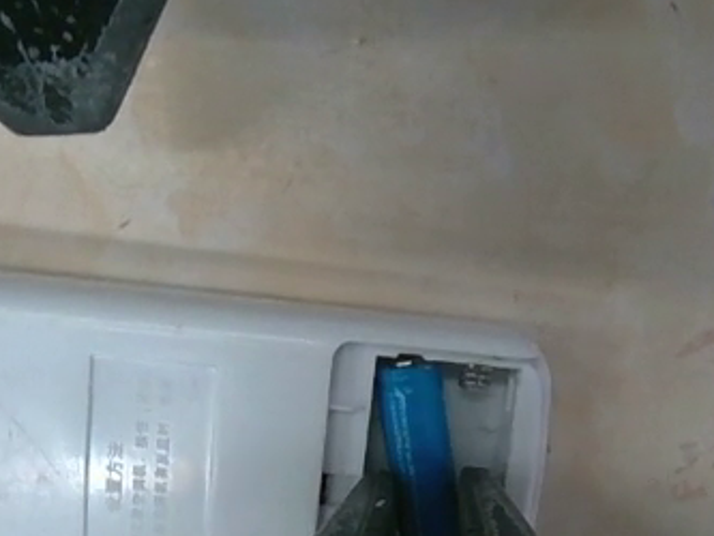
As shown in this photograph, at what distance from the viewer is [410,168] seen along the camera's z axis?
0.486 feet

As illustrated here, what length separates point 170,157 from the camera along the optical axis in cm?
15.0

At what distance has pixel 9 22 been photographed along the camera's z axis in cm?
9.4

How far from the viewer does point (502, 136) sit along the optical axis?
14.7cm

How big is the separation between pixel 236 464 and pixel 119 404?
0.019 m

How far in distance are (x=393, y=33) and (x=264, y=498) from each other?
73 millimetres

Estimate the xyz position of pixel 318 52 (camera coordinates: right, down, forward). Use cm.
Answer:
(-0.5, -3.2, 14.7)

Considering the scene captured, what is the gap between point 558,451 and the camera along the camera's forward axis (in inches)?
6.02

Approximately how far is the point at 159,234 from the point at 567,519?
0.083 metres

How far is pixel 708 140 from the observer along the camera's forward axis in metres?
0.145

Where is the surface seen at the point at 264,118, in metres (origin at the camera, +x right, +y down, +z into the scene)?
(-0.014, -0.023, 0.148)

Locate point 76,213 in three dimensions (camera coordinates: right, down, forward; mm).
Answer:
(-43, -8, 152)

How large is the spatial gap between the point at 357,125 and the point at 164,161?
0.030 metres

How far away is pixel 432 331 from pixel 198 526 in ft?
0.151

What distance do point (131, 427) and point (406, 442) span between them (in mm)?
40

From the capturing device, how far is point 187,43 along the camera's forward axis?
14.7 centimetres

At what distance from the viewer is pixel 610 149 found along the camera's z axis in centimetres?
14.6

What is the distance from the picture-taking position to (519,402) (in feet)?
0.470
